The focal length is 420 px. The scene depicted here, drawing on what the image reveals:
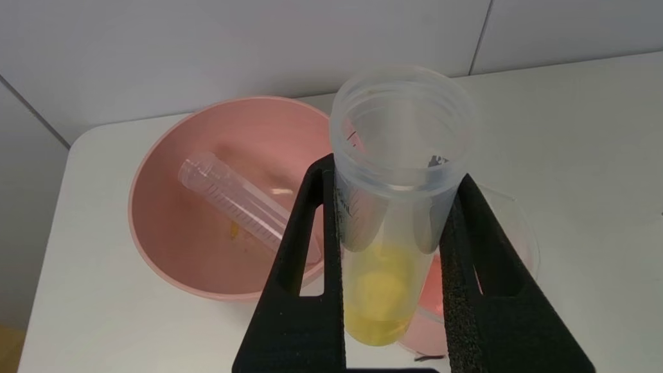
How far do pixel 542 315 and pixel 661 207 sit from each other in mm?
343

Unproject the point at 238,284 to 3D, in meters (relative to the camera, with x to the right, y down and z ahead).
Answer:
(-0.065, 0.069, 0.297)

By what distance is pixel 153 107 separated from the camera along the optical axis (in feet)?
1.264

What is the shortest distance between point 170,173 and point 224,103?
0.206ft

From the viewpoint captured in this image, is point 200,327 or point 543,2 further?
point 543,2

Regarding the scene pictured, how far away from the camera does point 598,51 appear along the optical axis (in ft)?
1.338

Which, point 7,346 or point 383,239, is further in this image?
point 7,346

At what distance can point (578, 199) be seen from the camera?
0.333 metres

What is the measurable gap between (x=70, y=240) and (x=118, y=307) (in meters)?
0.076

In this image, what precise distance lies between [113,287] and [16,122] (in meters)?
0.180

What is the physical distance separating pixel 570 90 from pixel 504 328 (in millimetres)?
397

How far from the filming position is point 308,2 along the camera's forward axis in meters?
0.317

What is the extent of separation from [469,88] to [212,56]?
0.240 m

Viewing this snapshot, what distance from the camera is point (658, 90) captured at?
0.384 meters

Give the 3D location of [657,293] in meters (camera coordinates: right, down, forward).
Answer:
(0.239, 0.078, 0.292)

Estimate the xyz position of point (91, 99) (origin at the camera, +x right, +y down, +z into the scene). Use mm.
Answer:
(-207, -75, 363)

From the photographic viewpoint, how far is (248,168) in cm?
33.7

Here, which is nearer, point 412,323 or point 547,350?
point 547,350

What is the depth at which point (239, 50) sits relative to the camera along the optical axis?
0.344 m

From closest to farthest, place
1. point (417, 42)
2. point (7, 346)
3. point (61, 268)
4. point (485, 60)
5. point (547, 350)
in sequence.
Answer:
1. point (547, 350)
2. point (61, 268)
3. point (417, 42)
4. point (485, 60)
5. point (7, 346)

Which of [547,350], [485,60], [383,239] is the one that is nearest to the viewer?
[547,350]

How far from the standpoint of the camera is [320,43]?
0.353m

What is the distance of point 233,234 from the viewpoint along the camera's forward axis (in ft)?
1.069
